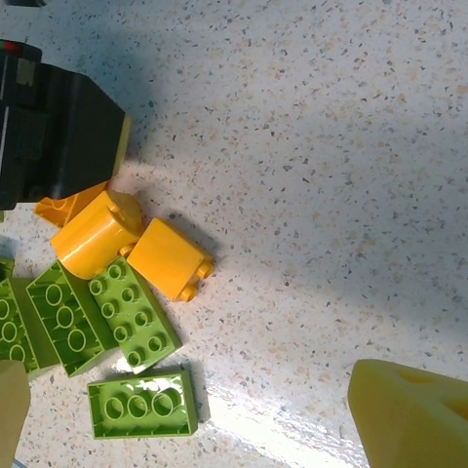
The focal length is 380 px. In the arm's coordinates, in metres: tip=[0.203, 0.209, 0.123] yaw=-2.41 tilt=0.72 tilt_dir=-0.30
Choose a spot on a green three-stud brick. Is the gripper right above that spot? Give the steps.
Green three-stud brick: pixel (141, 405)
Where the gripper would land: (278, 333)
Offset right in the image ≈ -0.078 m
Offset up in the image ≈ -0.043 m
Image right, in the arm's axes = (cos(yaw), sin(yaw)) = (cos(-2.41), sin(-2.41)) = (-0.744, -0.668)
Image up, in the arm's axes = (-sin(yaw), cos(yaw)) = (0.668, -0.744)
Move = offset right × image right + offset up × image up = -0.078 × (-0.744, -0.668) + (-0.043) × (0.668, -0.744) = (0.029, 0.084) m
New position = tip + move = (0.203, 0.209) + (0.029, 0.084) = (0.232, 0.293) m
Distance to move = √(0.029² + 0.084²) = 0.089 m
Lined up (within 0.02 m)? 0.089 ≥ 0.02, so no
